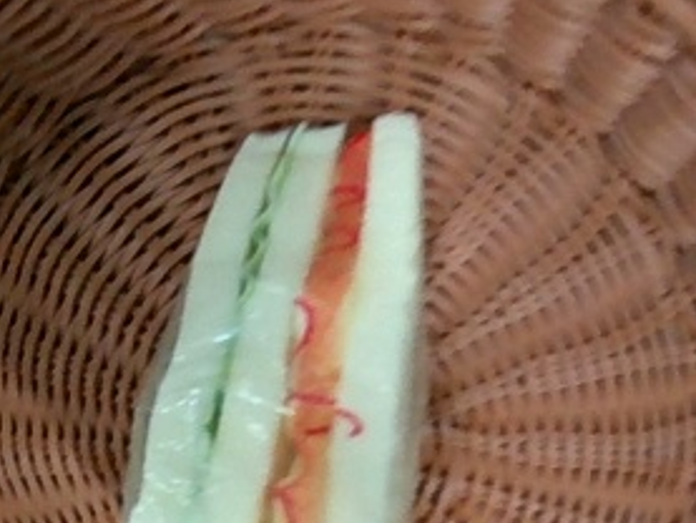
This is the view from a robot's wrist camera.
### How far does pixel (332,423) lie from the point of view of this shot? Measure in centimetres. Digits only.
19.0

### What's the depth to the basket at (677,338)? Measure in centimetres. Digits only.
25.7

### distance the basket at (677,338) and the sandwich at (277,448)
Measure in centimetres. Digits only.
12.4

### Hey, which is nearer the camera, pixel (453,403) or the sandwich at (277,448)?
sandwich at (277,448)

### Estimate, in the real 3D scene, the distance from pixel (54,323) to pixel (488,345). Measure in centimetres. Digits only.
12.1

